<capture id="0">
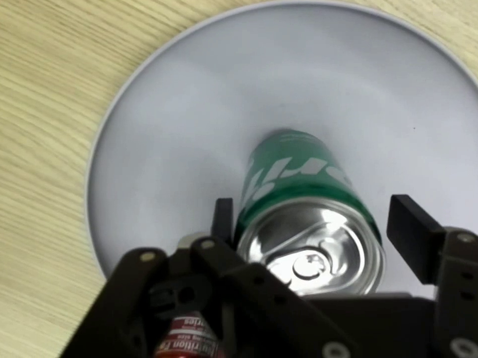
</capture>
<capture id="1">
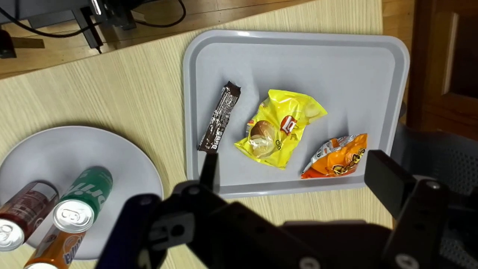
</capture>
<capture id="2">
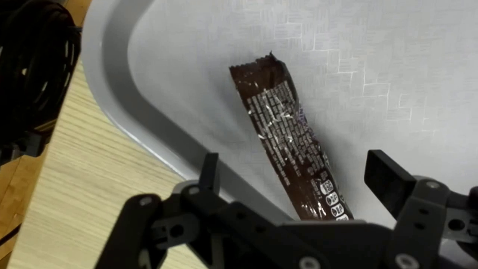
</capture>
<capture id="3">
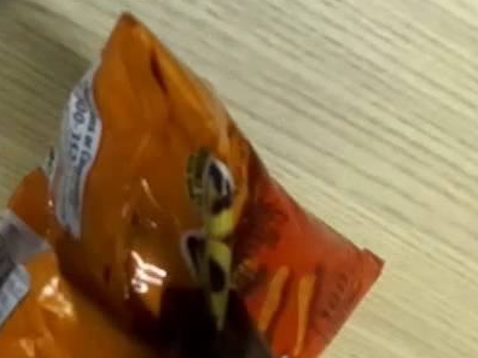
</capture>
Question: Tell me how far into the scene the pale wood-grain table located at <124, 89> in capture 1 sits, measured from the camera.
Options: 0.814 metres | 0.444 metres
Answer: 0.444 metres

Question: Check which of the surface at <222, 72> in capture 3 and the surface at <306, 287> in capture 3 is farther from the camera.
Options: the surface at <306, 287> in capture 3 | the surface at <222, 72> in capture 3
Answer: the surface at <222, 72> in capture 3

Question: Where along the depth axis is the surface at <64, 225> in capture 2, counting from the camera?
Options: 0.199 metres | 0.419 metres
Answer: 0.199 metres

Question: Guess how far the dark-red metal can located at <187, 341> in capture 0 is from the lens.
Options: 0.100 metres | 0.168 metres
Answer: 0.168 metres

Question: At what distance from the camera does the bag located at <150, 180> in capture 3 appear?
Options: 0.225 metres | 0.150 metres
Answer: 0.150 metres

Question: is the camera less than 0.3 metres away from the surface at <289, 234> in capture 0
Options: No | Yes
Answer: Yes

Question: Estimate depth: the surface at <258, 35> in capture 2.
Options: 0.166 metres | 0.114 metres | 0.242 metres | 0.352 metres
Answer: 0.166 metres

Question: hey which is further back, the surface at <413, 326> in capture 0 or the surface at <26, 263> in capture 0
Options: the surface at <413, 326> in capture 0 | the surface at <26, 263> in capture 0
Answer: the surface at <26, 263> in capture 0

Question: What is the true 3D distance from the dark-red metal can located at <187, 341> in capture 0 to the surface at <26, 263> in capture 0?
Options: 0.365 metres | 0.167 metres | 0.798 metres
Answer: 0.167 metres

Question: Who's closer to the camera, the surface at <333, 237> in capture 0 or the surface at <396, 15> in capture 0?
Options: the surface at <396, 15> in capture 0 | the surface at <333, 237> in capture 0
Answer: the surface at <333, 237> in capture 0

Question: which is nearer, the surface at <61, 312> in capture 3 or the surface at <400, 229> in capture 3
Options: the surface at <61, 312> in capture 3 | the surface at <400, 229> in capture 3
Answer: the surface at <61, 312> in capture 3

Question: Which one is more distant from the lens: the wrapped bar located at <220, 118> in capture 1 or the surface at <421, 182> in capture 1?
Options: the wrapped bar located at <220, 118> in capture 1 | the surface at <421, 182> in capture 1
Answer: the wrapped bar located at <220, 118> in capture 1

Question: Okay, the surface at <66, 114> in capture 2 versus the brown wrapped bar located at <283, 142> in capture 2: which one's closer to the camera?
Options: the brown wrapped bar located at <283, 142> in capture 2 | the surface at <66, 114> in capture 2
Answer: the brown wrapped bar located at <283, 142> in capture 2

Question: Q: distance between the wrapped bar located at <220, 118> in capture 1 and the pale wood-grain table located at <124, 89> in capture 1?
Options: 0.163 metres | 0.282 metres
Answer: 0.163 metres

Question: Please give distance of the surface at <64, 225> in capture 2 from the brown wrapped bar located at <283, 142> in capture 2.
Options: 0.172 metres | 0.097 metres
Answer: 0.172 metres

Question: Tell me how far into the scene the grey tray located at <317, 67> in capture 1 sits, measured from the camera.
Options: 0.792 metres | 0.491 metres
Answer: 0.491 metres

